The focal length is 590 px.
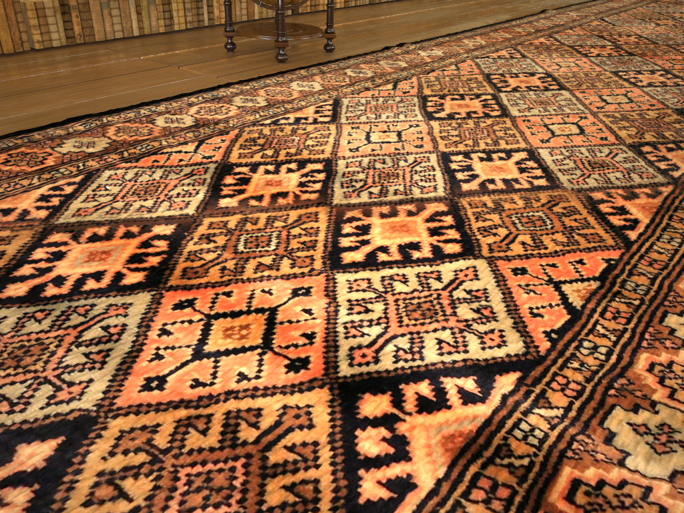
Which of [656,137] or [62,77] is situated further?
[62,77]

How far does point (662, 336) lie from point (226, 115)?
11.0 ft

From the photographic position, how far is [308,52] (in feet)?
21.9

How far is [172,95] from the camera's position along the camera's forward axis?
4.99m

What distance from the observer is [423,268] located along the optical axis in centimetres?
264

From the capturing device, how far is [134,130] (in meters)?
4.09

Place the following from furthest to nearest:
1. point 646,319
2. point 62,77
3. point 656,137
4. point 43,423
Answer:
point 62,77, point 656,137, point 646,319, point 43,423

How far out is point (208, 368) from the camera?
202 centimetres

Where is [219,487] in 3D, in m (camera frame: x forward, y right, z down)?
(1.60, -0.33, 0.59)

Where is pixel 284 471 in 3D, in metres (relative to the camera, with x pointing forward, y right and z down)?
(1.66, -0.16, 0.57)

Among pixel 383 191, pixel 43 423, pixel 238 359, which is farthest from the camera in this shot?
pixel 383 191

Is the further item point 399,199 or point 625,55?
point 625,55

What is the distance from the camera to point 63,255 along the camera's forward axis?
2621mm

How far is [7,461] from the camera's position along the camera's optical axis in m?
1.65

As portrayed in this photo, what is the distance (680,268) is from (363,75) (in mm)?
3808

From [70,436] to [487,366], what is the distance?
1.36 meters

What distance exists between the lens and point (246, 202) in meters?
3.16

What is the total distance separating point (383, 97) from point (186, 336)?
3505 millimetres

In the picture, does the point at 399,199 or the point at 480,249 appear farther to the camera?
the point at 399,199

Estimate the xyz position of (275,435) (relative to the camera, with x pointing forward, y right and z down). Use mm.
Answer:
(1771, -199, 499)

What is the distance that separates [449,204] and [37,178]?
2307mm

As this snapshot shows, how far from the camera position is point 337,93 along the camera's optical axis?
16.7 ft

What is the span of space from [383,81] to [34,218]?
11.7 ft
